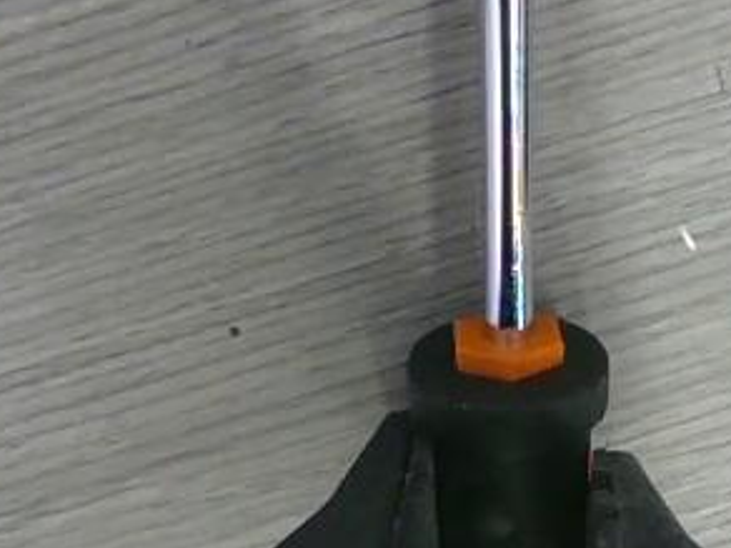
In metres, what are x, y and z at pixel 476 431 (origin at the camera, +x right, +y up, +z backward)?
(0.013, -0.018, -0.123)

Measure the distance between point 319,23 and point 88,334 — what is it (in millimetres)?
51

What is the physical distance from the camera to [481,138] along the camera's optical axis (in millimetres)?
132

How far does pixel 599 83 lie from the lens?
128 millimetres

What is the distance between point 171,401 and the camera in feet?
0.50

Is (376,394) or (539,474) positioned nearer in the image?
(539,474)

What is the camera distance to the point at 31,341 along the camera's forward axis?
0.15 m

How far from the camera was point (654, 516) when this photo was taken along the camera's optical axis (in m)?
0.10

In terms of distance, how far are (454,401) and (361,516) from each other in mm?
22

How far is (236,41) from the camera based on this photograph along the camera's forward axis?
0.13 metres

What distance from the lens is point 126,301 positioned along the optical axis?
5.67 inches

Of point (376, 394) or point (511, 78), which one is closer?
point (511, 78)

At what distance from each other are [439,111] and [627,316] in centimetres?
3.8

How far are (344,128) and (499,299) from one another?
0.03 metres

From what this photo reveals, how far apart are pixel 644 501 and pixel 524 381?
0.02m

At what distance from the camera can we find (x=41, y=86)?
0.430ft

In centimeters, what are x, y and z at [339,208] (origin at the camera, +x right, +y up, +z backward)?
(-0.3, 0.8, -13.7)

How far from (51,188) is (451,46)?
0.05 m

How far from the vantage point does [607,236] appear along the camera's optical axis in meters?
0.14

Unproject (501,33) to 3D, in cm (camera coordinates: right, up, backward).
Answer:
(1.5, 2.6, -12.0)
